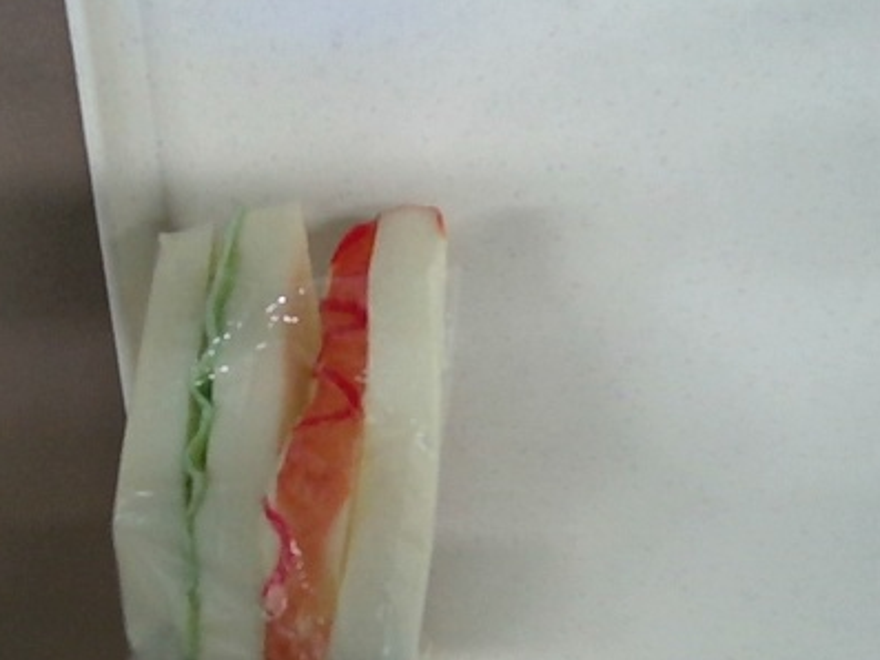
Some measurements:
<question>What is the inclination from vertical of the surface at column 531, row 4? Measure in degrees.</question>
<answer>90 deg.</answer>
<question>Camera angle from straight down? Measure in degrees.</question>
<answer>15 deg.</answer>
